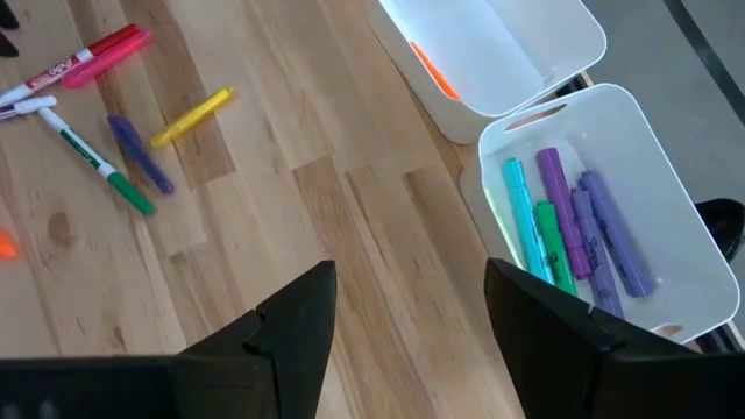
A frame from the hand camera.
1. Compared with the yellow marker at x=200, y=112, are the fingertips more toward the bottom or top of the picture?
The fingertips are nearer the bottom of the picture than the yellow marker at x=200, y=112.
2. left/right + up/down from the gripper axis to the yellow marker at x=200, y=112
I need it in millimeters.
To face the yellow marker at x=200, y=112 head-on, the hand should translate 171 millimetres left and 20 millimetres up.
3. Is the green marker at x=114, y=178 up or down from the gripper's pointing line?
For pointing at the green marker at x=114, y=178, the required vertical shift in gripper coordinates is down.
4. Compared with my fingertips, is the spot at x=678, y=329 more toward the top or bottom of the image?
The spot at x=678, y=329 is nearer the bottom of the image than the fingertips.
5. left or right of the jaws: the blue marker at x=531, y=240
Horizontally, the blue marker at x=531, y=240 is offset from the gripper to the right.
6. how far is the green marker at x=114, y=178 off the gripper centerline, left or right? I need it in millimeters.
Relative to the jaws, the side-to-side position of the green marker at x=114, y=178 is 236 millimetres left.
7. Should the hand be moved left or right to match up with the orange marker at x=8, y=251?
The orange marker at x=8, y=251 is positioned to the gripper's left.
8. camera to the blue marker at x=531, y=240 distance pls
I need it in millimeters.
The blue marker at x=531, y=240 lies at roughly 326 millimetres from the camera.
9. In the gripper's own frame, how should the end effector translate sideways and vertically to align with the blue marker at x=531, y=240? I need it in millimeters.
In gripper coordinates, pointing the fingers straight at the blue marker at x=531, y=240 calls for a shift of 121 millimetres right and 83 millimetres down.
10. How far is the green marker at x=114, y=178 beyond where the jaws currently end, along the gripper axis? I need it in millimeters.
To be level with the green marker at x=114, y=178, the gripper must still advance 212 millimetres.
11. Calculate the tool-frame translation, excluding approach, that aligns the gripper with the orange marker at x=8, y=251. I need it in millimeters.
In the end effector's frame, pointing the fingers straight at the orange marker at x=8, y=251 calls for a shift of 310 millimetres left and 82 millimetres down.
